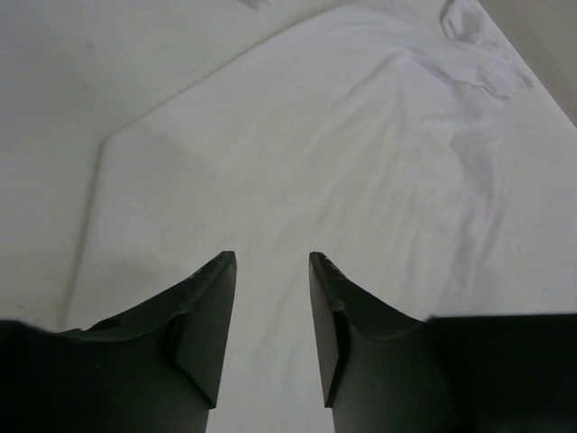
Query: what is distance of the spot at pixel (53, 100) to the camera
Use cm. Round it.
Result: 19 cm.
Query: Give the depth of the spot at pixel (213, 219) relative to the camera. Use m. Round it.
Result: 0.23 m.
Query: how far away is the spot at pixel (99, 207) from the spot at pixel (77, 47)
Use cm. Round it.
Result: 9 cm.
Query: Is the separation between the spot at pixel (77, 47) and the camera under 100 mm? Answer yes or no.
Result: No.
